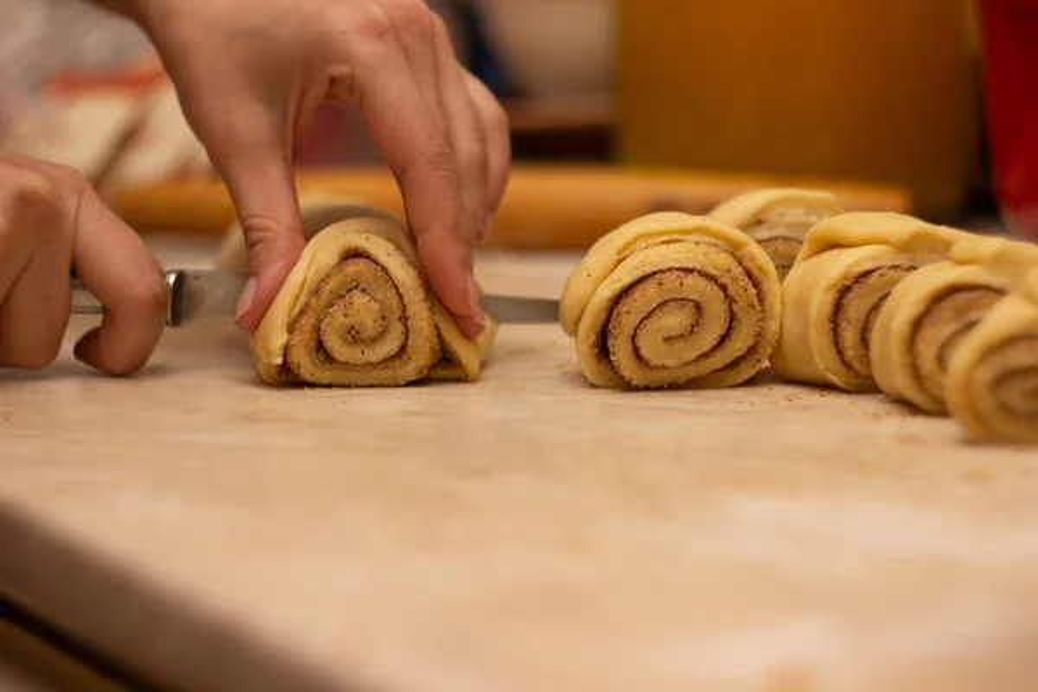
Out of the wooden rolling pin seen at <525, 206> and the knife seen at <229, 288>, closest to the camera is the knife.
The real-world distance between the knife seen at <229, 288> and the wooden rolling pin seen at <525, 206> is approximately 32.6 centimetres.
